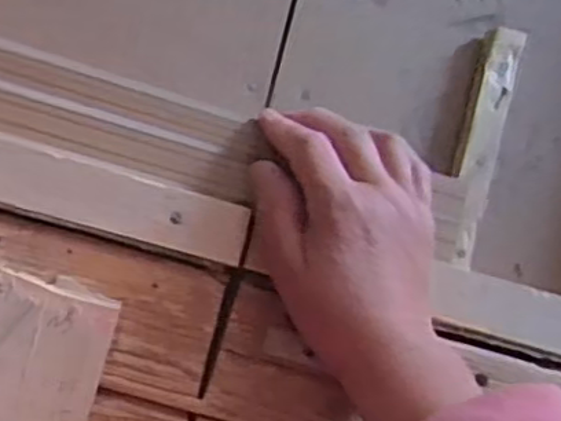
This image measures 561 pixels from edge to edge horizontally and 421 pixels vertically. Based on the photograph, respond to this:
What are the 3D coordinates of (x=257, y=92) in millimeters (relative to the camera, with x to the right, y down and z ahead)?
(-14, -67, 462)

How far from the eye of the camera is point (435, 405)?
1.133ft

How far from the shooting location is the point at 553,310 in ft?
1.484

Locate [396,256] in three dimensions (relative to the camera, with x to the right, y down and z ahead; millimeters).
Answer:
(54, 22, 387)

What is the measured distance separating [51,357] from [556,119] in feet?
1.084

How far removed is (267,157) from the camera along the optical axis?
0.415m

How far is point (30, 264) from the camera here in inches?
15.26

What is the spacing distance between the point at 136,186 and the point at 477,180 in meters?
0.205

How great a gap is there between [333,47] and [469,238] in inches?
5.35

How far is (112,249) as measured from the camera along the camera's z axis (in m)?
0.397

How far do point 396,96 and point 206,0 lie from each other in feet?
0.416

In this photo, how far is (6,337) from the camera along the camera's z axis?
0.381m

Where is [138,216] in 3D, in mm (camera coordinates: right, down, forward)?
(-72, 3, 397)

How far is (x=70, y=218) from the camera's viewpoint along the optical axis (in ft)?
1.280

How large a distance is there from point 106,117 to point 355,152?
0.433 feet

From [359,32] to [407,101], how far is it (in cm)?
5.0

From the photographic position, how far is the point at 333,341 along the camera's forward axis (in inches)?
14.85

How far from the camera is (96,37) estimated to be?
435mm
